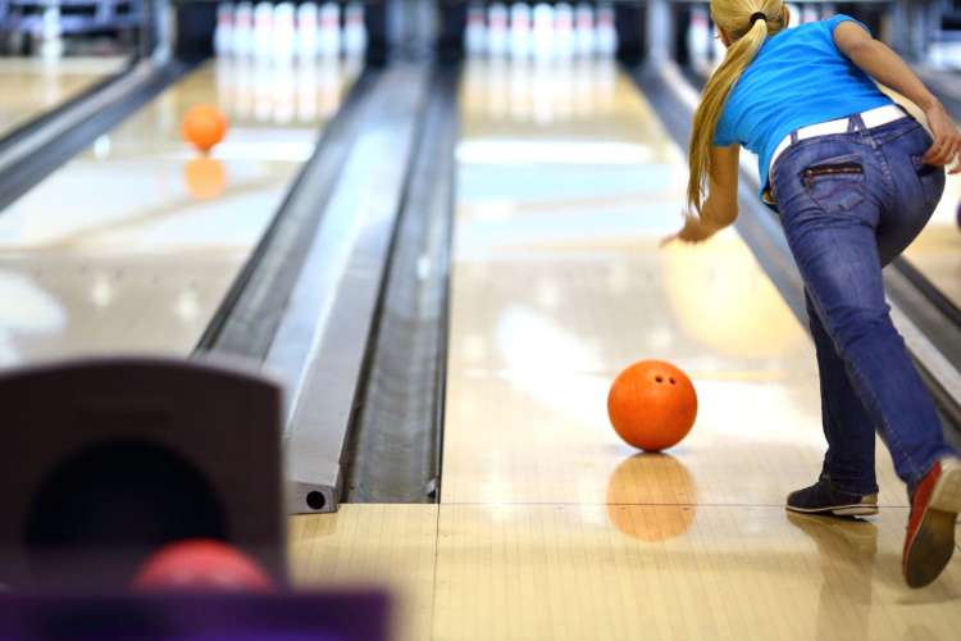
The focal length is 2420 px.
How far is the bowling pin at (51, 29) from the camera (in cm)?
1677.8
